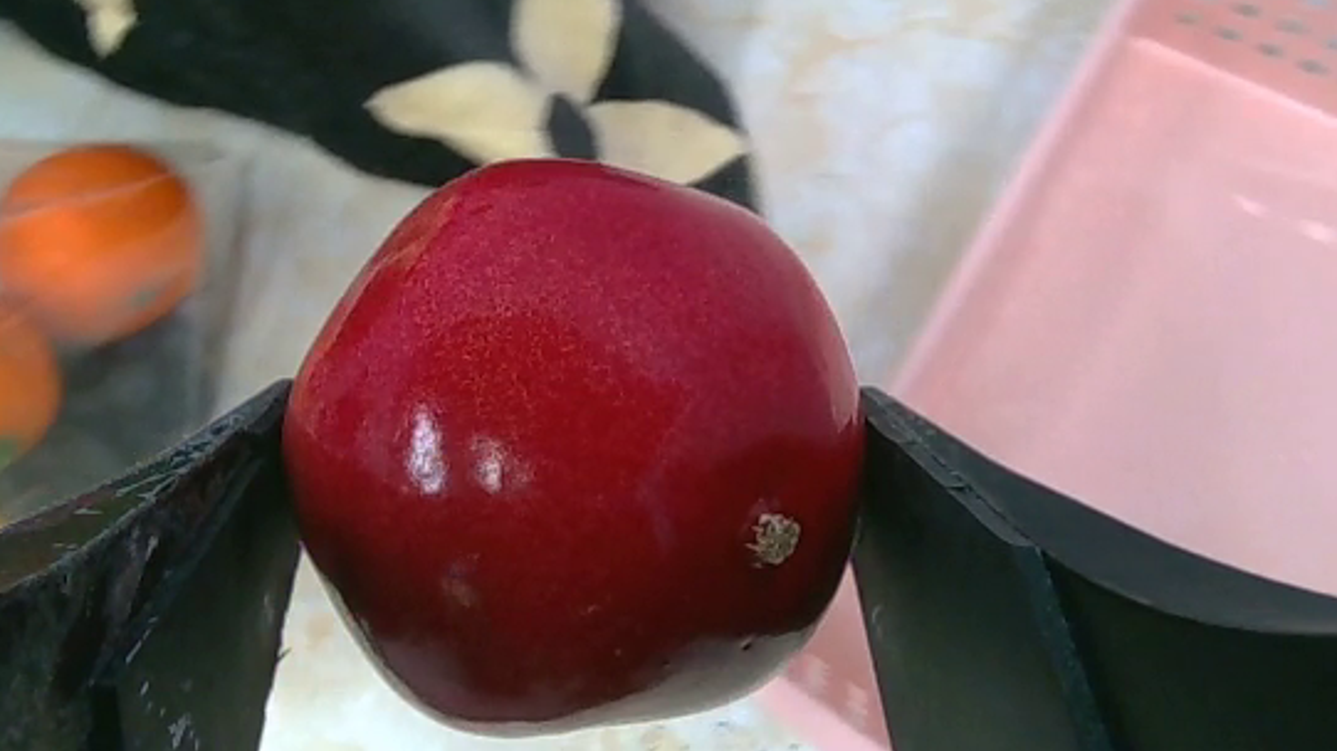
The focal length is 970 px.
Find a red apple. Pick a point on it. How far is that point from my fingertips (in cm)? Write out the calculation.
Where the fingertips would meet: pixel (585, 396), depth ≈ 14.9 cm
Red apple: pixel (574, 440), depth ≈ 9.7 cm
Forward = object depth - fingertip depth = 9.7 - 14.9 = -5.2 cm
Right of the fingertips ≈ 0.0 cm
Down from the fingertips ≈ -0.2 cm
Straight-line distance = √(forward² + right² + down²) = √((-5.2)² + 0.0² + (-0.2)²) = 5.2 cm
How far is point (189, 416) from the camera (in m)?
0.39
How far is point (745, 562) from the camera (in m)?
0.10
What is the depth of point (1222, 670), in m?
0.06
